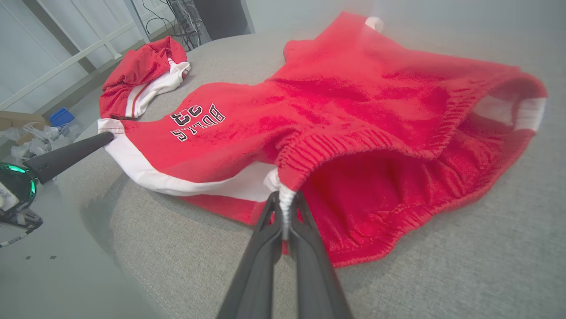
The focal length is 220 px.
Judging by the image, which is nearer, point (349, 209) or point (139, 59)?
point (349, 209)

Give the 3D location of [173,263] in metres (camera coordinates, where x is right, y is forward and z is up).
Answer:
(-0.096, 0.188, -0.075)

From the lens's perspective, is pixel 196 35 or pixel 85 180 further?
pixel 196 35

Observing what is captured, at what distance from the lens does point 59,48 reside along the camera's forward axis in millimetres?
1533

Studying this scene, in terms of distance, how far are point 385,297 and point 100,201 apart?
327 millimetres

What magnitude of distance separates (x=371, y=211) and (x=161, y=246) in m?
0.185

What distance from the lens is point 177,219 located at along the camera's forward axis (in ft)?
0.672

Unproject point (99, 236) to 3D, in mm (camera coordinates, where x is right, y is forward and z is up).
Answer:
(-217, 252, -70)

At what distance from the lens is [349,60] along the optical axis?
21.4cm

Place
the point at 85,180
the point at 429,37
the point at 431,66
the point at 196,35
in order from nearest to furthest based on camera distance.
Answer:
the point at 431,66
the point at 429,37
the point at 85,180
the point at 196,35

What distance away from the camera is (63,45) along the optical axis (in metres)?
1.549

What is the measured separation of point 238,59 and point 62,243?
0.862 metres

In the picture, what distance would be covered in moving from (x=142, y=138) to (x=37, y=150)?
1.386 meters

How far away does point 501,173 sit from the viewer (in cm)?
12.5

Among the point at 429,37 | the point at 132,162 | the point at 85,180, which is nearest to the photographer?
the point at 132,162

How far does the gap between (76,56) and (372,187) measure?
7.936 ft

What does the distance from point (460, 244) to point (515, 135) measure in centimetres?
7.6

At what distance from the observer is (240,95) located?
24.8 cm

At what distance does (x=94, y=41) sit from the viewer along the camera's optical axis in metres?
1.701

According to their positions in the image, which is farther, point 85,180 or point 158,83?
point 158,83

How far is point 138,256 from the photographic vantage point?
21.2cm

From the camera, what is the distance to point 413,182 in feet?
0.459

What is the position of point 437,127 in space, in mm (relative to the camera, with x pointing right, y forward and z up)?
(101, 142, 33)
